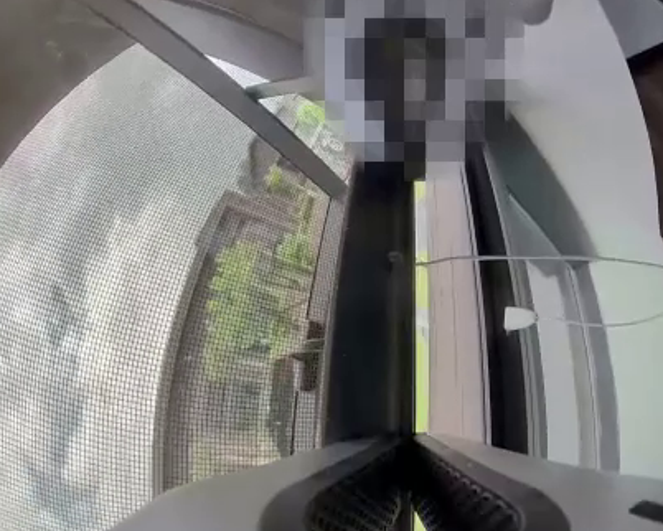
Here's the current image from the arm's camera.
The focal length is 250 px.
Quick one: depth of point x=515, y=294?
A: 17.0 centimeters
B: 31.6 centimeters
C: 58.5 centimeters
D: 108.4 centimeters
A
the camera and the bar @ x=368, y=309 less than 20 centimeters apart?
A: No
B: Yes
B
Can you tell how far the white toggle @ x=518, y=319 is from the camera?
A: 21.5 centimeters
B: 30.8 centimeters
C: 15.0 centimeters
C
